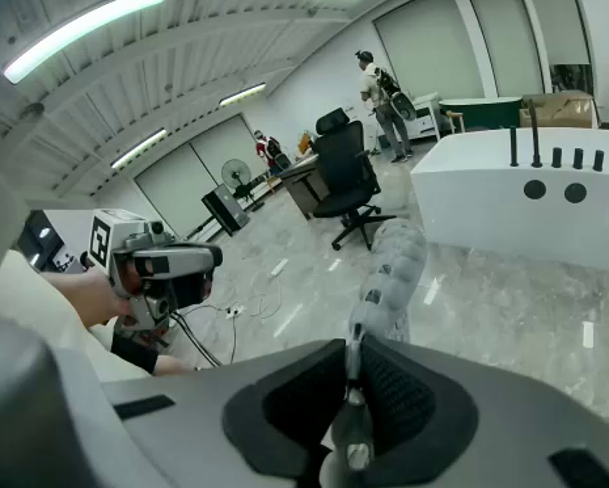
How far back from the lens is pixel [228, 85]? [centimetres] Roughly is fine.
361 cm.
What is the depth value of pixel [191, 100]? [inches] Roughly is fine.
135 in.
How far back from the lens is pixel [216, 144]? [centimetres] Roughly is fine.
518 cm.
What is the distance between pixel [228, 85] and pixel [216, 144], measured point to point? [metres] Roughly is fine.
1.84 m.
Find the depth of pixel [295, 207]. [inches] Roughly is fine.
140 in.
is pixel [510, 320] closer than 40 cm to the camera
No.
